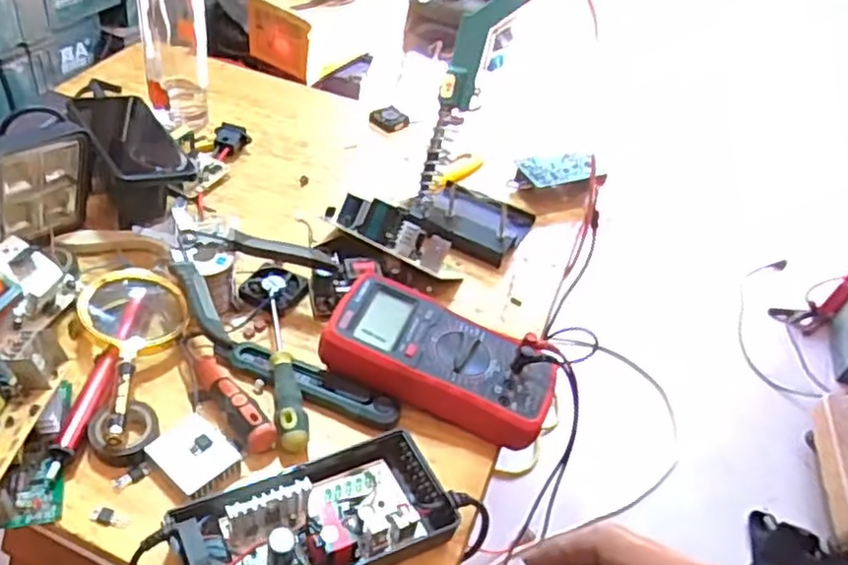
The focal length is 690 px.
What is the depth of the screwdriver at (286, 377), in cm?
54.8
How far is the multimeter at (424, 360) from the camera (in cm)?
55.6
